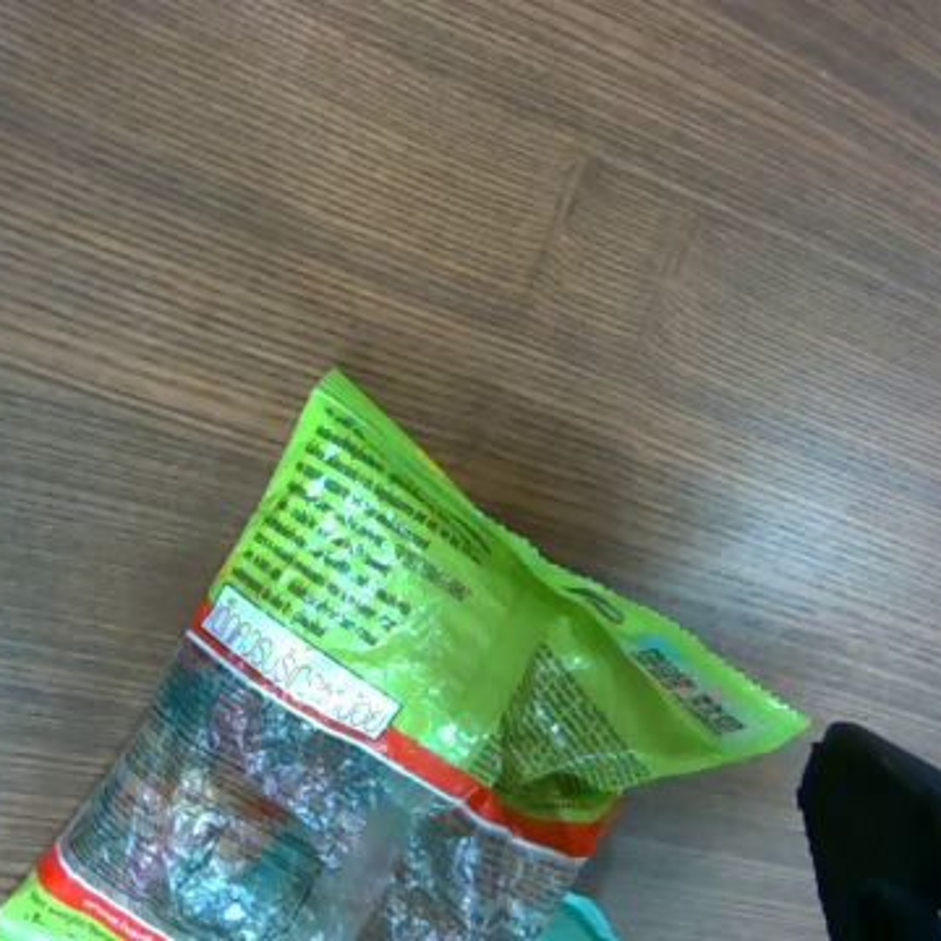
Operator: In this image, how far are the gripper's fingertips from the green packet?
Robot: 3.8 inches
